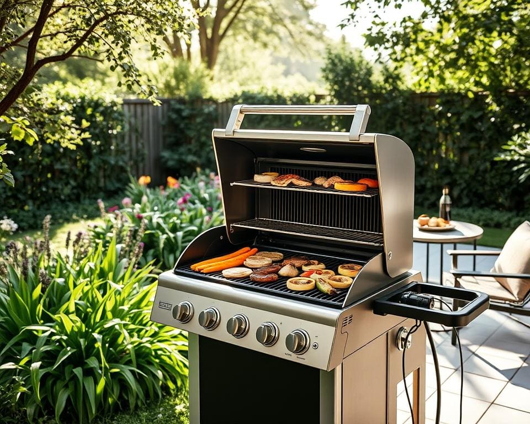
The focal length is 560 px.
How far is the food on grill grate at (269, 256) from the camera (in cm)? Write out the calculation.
Endpoints: (255, 255), (283, 256)
Real span ≈ 12.6 cm
Apparent span = √((283 − 255)² + (256 − 255)²) = 28 px
Distance = focal length × real span / apparent span = 560 × 12.6 / 28 = 252.0 cm
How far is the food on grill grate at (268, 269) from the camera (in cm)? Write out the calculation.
Endpoints: (253, 270), (280, 268)
Real span ≈ 11.3 cm
Apparent span = √((280 − 253)² + (270 − 268)²) = 27 px
Distance = focal length × real span / apparent span = 560 × 11.3 / 27 = 234.4 cm
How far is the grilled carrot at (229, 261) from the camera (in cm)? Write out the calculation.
Endpoints: (200, 271), (257, 250)
Real span ≈ 26.8 cm
Apparent span = √((257 − 200)² + (271 − 250)²) = 61 px
Distance = focal length × real span / apparent span = 560 × 26.8 / 61 = 246.0 cm
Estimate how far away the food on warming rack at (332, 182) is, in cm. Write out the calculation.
Endpoints: (322, 186), (340, 177)
Real span ≈ 8.2 cm
Apparent span = √((340 − 322)² + (186 − 177)²) = 20 px
Distance = focal length × real span / apparent span = 560 × 8.2 / 20 = 229.6 cm
